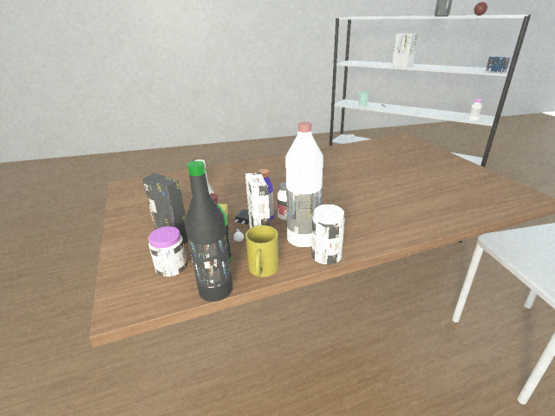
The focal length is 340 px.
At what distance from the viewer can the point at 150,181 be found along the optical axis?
0.837 m

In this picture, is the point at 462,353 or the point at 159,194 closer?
the point at 159,194

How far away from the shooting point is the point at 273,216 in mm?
1007

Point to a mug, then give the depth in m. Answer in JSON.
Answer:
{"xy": [262, 250], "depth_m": 0.755}

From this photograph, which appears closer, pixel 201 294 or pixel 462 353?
pixel 201 294

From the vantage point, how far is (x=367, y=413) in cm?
122.0

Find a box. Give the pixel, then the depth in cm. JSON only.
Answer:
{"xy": [166, 203], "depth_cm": 84.3}

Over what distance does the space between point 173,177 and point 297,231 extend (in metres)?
0.630

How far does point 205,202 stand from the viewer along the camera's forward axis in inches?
24.93

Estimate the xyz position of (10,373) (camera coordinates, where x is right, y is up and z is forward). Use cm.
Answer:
(-108.5, -67.6, 139.5)

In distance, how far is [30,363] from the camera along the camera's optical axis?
4.704 ft

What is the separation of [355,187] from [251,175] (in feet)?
1.447

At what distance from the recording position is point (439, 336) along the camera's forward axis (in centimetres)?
149.2

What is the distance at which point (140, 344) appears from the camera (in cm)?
150.1

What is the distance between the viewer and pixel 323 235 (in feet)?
2.546

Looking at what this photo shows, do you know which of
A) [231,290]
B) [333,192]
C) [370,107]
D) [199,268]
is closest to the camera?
[199,268]

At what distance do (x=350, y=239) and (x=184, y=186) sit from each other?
0.623 meters

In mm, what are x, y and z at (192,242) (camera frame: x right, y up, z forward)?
(-165, -66, 661)

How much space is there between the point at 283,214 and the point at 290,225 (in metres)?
0.124

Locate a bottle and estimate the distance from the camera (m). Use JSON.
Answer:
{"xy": [207, 238], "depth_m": 0.648}
